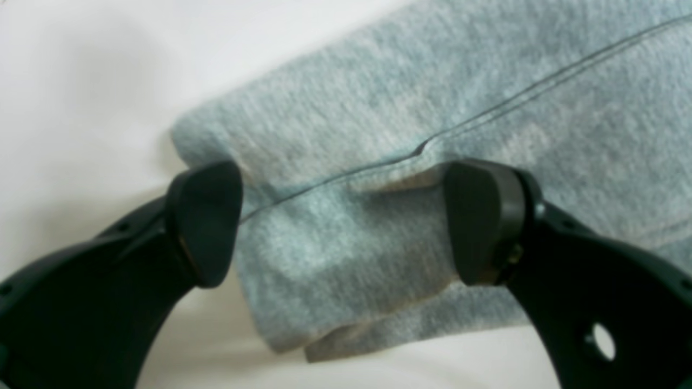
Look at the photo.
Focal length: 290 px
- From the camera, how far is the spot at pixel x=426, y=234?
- 12.7 cm
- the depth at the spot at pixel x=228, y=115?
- 12.3 cm
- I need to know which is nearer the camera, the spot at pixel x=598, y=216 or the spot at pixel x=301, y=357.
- the spot at pixel x=598, y=216
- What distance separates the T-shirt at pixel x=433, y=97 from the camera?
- 11.8 cm
